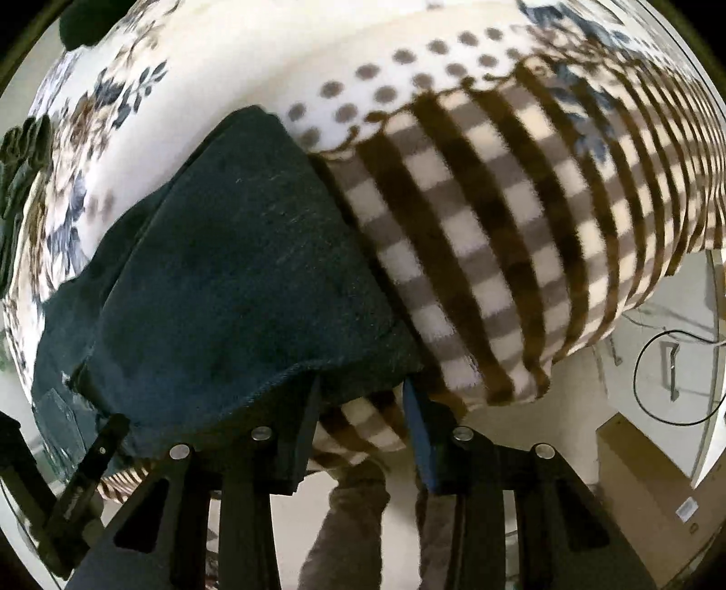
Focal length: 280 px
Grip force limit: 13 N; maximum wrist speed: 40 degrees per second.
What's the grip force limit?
13 N
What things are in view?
A dark folded garment, other dark clothing, a checked and floral bed cover, black gripper jaws, a person's legs, a cardboard box, a white cabinet or drawer front and a black cable.
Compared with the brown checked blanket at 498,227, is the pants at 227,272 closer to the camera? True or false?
False.
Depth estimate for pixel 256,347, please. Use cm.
Approximately 10.8 centimetres.
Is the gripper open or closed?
It's open.
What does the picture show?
A wide-angle view from above shows a black gripper over the edge of a bed with a brown checked and floral cover, where a dark folded garment lies.
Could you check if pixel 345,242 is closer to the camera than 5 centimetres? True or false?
False.
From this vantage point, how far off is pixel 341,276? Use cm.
Approximately 9.9 centimetres.
